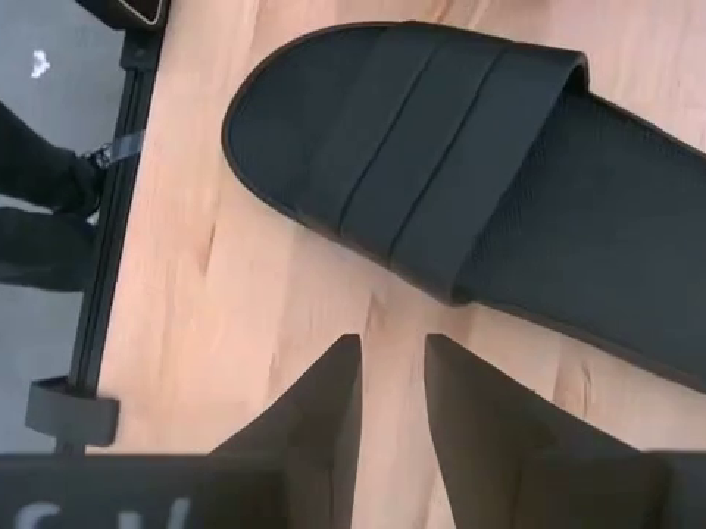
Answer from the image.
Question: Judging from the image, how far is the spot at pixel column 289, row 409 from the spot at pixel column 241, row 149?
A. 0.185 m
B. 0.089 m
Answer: A

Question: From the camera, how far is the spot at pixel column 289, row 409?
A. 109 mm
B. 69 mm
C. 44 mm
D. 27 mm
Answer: B

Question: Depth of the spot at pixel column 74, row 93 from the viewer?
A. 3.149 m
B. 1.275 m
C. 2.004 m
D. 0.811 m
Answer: B

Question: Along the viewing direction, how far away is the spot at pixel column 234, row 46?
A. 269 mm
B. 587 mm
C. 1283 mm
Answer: A

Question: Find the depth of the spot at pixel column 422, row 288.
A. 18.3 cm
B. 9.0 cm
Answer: A

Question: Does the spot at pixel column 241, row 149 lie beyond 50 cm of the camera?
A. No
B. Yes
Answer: A

